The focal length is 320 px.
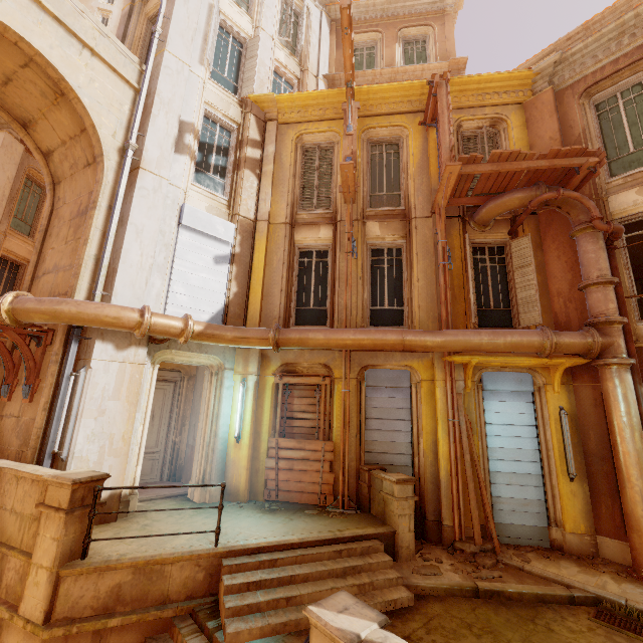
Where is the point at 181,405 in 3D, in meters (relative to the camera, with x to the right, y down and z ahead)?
(-4.38, 2.62, 10.05)

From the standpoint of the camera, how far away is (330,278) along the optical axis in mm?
9750

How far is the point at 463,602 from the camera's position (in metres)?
5.38

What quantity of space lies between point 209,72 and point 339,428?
1146 cm

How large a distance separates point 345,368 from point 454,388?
108 inches

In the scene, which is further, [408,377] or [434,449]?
[408,377]

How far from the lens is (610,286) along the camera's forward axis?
722cm

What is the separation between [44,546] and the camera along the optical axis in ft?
15.5

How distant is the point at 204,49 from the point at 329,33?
24.7 feet

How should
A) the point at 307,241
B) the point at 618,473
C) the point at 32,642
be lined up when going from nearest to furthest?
the point at 32,642 → the point at 618,473 → the point at 307,241

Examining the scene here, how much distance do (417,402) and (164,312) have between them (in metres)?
6.78

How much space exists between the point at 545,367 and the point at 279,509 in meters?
7.31

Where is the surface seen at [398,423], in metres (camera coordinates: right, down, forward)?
(2.00, 2.66, 8.38)

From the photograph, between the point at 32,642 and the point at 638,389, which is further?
the point at 638,389

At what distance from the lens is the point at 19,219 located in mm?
13930

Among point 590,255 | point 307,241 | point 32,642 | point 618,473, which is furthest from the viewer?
point 307,241

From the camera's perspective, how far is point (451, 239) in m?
9.35

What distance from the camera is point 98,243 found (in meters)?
7.41

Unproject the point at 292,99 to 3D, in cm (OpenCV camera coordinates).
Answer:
(-96, -742, 1077)

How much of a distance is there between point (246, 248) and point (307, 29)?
1110 cm

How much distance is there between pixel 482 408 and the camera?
809 cm

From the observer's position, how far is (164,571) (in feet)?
16.5

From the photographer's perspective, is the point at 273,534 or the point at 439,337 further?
the point at 439,337
